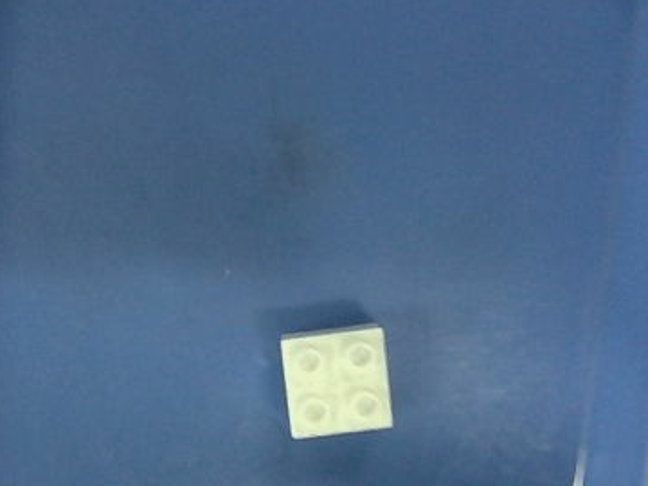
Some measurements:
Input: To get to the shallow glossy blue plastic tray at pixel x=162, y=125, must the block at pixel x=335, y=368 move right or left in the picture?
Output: left
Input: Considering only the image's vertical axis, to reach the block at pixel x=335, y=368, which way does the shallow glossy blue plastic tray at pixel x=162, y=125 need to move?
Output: down
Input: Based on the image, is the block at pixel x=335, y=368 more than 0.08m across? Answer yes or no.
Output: No
